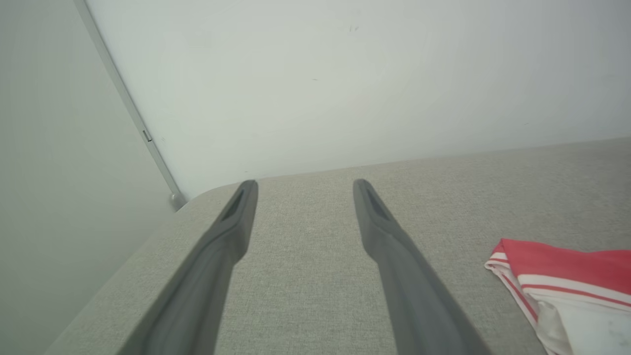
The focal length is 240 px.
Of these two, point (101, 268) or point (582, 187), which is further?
point (101, 268)

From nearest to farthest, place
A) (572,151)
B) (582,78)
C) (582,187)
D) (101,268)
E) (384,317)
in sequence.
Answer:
(384,317)
(582,187)
(572,151)
(582,78)
(101,268)

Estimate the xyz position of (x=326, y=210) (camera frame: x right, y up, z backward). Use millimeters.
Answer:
(16, -62, -358)

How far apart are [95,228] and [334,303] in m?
0.681

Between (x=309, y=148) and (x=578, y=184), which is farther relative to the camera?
(x=309, y=148)

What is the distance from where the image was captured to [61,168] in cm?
52.8

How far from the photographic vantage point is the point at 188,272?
0.066m

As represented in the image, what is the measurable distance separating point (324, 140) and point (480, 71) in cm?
40.2

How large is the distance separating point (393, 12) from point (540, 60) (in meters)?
0.339

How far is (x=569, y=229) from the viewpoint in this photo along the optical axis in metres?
0.235

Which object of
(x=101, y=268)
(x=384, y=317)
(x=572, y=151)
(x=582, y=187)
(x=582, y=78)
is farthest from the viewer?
(x=101, y=268)

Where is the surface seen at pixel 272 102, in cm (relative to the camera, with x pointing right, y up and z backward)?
(-11.5, 18.0, -65.3)

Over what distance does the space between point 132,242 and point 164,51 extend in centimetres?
54.5

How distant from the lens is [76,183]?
0.555 m

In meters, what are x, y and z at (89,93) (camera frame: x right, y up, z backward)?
(-0.583, 0.193, -0.597)

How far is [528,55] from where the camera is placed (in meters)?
0.507

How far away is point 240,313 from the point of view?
0.234 m

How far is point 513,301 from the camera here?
191mm

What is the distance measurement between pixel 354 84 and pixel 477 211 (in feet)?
1.364

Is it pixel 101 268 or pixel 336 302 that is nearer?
pixel 336 302

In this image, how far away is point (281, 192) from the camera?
45.1 centimetres

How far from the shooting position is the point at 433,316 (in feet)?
0.175

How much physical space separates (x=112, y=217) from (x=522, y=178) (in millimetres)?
897
